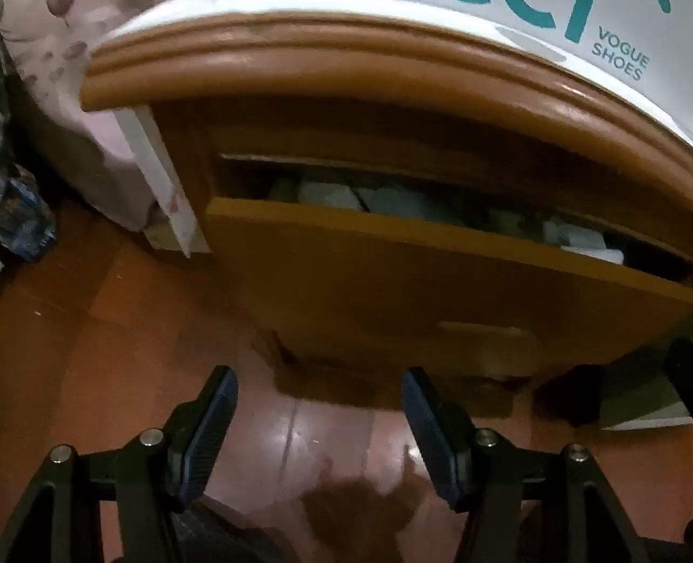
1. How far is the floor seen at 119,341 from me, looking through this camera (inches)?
19.9
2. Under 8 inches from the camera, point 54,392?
no
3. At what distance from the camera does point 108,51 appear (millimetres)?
113
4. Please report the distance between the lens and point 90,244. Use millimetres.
611
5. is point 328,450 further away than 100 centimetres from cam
no
